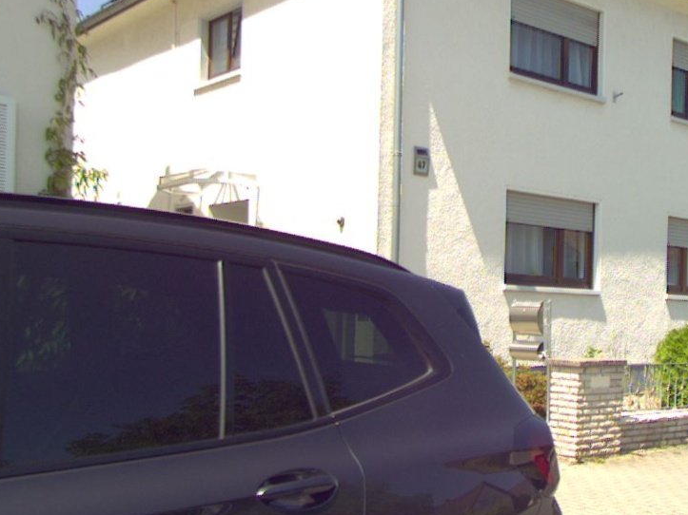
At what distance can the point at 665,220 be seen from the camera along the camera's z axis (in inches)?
586

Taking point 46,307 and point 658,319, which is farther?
point 658,319

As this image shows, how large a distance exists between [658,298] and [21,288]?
1404 cm

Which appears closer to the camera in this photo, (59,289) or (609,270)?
(59,289)

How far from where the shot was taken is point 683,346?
11.2 meters

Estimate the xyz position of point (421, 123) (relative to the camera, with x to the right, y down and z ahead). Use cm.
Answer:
(97, -160, 1188)

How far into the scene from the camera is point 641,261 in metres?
14.5

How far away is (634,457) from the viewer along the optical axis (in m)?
9.03

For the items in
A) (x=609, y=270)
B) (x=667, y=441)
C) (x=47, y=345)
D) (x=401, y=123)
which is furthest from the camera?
(x=609, y=270)

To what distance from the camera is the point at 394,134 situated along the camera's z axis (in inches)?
457

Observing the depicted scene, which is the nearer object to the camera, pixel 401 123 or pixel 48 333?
pixel 48 333

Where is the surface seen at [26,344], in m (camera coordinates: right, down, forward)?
(-0.70, 0.19, 2.12)

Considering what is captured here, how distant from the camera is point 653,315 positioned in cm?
1467

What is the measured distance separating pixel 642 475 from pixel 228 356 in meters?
6.73

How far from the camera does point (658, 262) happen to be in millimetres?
14794

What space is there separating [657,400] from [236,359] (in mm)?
8378

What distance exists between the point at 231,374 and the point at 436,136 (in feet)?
32.8

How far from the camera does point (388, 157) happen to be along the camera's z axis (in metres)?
11.6

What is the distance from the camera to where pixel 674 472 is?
325 inches

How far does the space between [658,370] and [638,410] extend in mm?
535

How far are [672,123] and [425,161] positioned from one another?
211 inches

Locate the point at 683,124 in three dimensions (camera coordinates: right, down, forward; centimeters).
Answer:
(554, -206, 1522)

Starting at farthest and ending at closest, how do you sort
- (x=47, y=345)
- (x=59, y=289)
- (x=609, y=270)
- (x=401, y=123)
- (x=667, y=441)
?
(x=609, y=270) > (x=401, y=123) > (x=667, y=441) > (x=47, y=345) > (x=59, y=289)
